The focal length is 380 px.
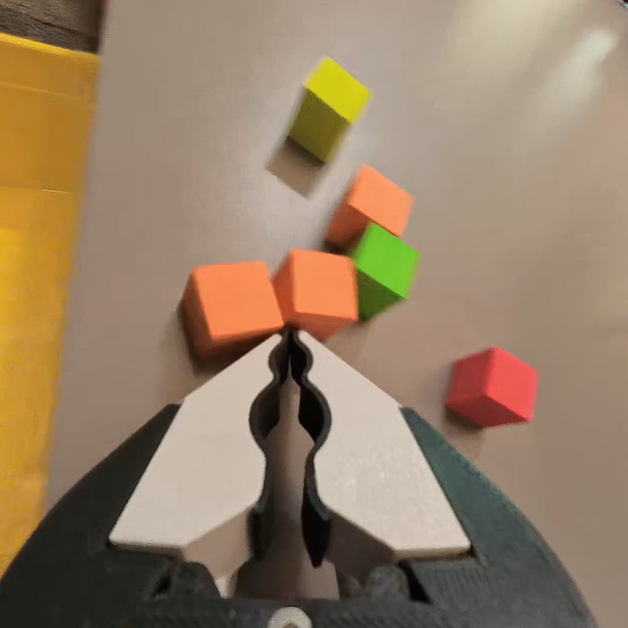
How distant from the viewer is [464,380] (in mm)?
178

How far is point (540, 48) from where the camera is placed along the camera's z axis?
1.165 feet

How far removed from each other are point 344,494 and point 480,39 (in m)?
0.356

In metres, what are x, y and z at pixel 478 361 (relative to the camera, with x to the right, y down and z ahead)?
(0.074, 0.024, 0.177)

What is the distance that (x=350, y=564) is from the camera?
6.6 centimetres

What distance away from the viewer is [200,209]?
164 mm

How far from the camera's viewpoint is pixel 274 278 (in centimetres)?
15.6

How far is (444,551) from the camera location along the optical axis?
0.060 metres

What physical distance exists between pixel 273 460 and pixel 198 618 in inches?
3.64

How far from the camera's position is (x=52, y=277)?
0.266 metres

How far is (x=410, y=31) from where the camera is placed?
0.282 m

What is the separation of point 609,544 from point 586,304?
142mm

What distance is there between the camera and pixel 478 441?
18.2 cm

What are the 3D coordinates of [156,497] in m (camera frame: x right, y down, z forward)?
(-0.030, 0.035, 0.066)

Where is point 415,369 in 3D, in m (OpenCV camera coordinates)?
(0.047, 0.028, 0.182)
